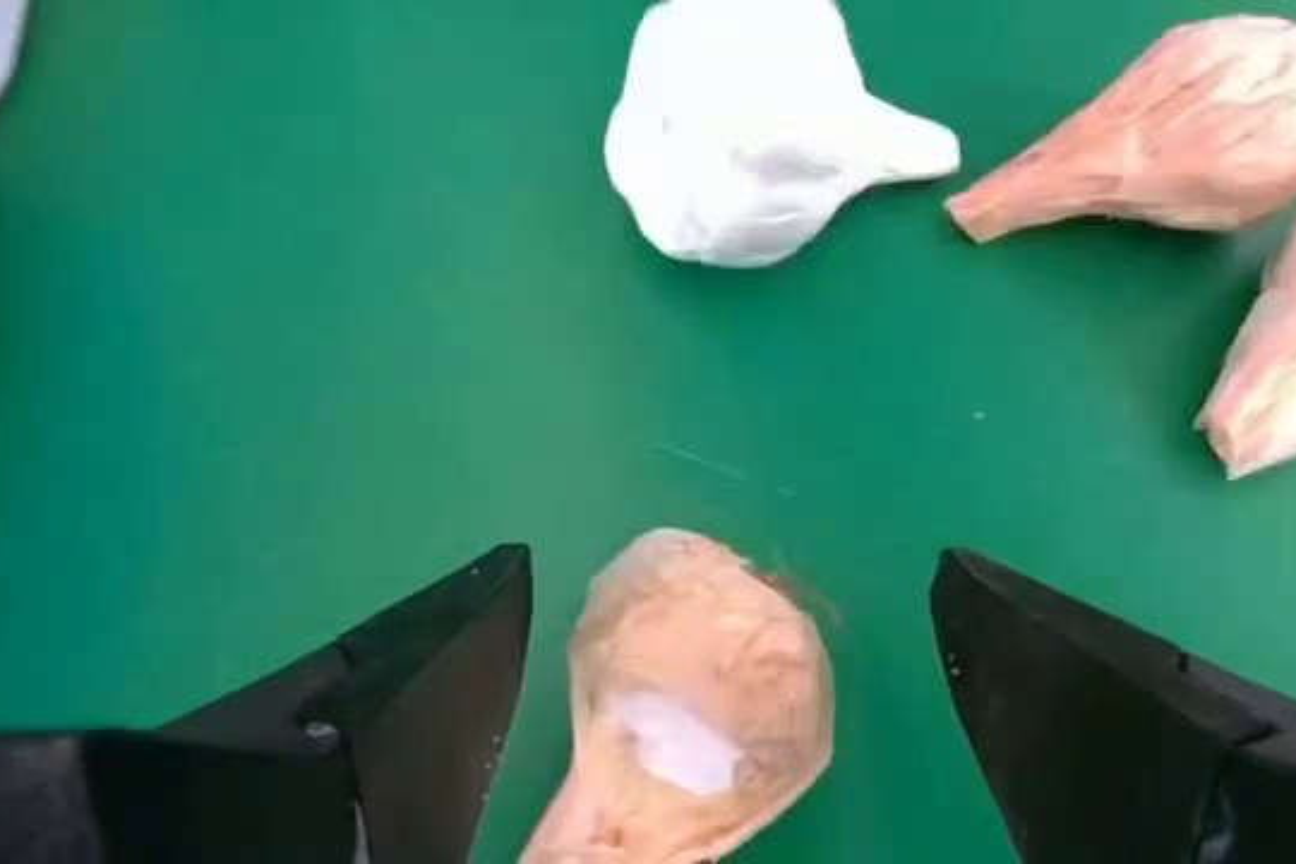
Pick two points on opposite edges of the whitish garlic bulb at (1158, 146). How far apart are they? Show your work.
True span ≈ 3.5 cm
Edge pixels: (1112, 86), (1221, 229)
Apparent span = √((1221 - 1112)² + (229 - 86)²) = 180 px
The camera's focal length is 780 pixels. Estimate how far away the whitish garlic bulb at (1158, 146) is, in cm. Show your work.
Distance = focal length × true span / apparent span = 780 × 3.5 / 180 = 15.2 cm
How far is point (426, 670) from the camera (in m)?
0.070
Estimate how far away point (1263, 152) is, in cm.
14.0
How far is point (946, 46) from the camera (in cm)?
19.1
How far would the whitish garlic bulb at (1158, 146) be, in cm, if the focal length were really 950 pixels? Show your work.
Distance = focal length × true span / apparent span = 950 × 3.5 / 180 = 18.5 cm
